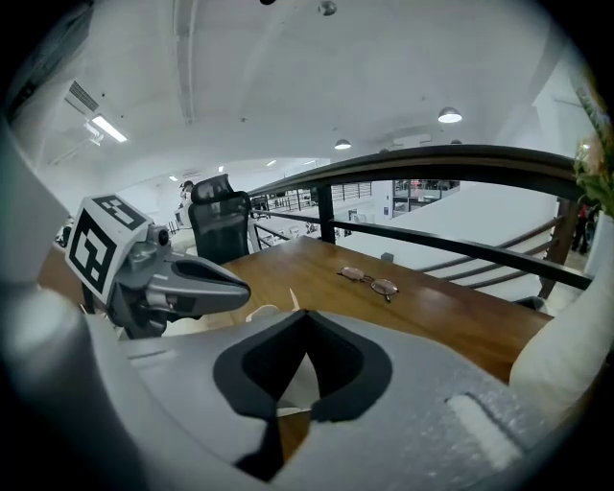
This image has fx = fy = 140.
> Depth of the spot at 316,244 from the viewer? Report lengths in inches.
21.2 in
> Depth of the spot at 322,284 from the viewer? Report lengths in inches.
12.3 in
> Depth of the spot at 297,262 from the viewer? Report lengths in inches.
16.7 in
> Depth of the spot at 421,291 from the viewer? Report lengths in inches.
9.1 in
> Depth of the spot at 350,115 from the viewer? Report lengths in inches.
128.5 in
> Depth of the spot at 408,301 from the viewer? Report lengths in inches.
8.6 in
